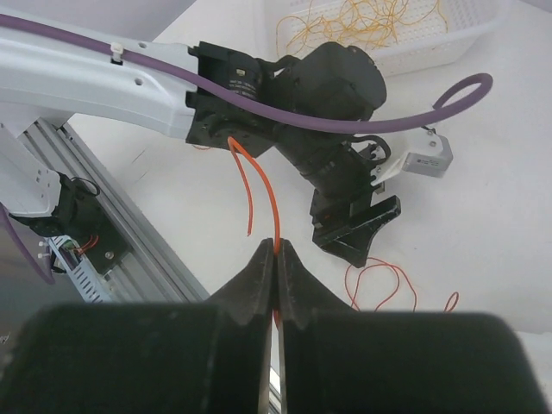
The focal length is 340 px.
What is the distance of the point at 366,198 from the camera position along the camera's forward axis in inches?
14.29

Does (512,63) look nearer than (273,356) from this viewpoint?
No

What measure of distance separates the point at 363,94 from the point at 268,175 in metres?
0.314

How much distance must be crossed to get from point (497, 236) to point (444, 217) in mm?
72

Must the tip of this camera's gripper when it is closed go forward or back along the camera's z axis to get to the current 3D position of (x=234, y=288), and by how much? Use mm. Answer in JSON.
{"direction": "back", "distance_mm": 59}

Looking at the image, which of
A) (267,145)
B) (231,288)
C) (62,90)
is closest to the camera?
(231,288)

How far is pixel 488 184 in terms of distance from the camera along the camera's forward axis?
0.498 metres

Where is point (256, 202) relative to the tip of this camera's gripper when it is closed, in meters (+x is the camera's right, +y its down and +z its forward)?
(-0.040, -0.022, 0.406)

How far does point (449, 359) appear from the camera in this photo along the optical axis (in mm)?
32

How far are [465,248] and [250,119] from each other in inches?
14.52

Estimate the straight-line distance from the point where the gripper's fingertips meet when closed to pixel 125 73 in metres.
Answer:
0.175

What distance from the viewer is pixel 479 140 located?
1.707 feet

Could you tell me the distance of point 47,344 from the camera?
1.27 inches

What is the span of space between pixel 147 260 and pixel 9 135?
10.87 inches

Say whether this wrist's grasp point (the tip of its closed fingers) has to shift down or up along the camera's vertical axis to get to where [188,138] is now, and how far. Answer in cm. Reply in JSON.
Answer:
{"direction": "up", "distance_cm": 7.4}

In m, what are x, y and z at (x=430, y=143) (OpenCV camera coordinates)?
(0.144, -0.059, 0.328)

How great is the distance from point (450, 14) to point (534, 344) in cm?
51.9

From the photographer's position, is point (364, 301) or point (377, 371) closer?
point (377, 371)

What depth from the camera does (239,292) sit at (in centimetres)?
8.7

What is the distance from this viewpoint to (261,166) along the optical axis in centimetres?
57.5

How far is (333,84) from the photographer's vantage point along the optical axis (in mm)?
263

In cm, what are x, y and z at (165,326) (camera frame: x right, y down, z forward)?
(-1.2, 1.2, 3.3)

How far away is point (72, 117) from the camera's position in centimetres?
71.0

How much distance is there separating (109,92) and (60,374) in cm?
25.2

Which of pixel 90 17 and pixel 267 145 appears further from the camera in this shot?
pixel 90 17

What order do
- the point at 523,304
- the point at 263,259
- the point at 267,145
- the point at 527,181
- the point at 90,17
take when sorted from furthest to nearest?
1. the point at 90,17
2. the point at 527,181
3. the point at 523,304
4. the point at 267,145
5. the point at 263,259

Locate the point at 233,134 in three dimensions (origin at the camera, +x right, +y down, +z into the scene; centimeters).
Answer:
(-4.1, -6.0, 29.0)
